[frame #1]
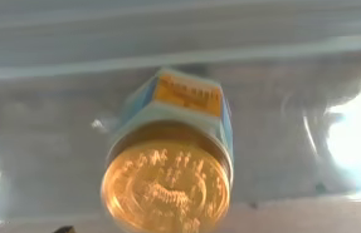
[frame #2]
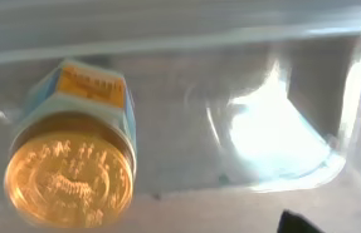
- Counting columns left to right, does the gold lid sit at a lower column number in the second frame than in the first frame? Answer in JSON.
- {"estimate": "yes"}
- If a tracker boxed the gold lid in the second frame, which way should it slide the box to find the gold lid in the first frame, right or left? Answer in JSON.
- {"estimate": "right"}
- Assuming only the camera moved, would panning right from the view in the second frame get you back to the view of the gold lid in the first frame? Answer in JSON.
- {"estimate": "no"}
